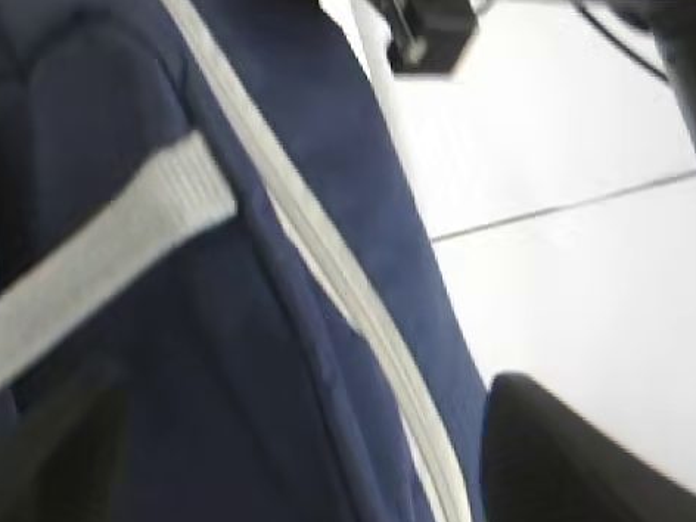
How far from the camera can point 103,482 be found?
0.344 feet

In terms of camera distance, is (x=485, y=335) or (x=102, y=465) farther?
(x=485, y=335)

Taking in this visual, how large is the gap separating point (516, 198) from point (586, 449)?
704 millimetres

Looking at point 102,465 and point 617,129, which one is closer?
point 102,465

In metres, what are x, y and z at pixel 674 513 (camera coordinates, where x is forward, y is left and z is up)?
(0.081, -0.035, -0.027)

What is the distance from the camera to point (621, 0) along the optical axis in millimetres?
322

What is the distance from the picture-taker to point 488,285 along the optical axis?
802 mm

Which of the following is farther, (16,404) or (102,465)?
(16,404)

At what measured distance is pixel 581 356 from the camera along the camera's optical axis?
78.8 centimetres

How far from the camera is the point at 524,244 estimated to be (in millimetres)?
788

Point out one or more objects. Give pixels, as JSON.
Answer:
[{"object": "lunch bag", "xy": [49, 255]}]

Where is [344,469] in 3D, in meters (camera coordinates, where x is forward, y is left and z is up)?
(0.164, 0.001, -0.047)

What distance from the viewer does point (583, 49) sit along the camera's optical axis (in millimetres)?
732

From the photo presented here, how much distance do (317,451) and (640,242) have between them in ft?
2.181

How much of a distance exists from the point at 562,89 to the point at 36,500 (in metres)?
0.738

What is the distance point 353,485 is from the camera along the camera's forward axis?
16.4 cm

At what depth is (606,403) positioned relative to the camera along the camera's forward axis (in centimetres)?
78.6

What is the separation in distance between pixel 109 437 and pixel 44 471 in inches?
0.93
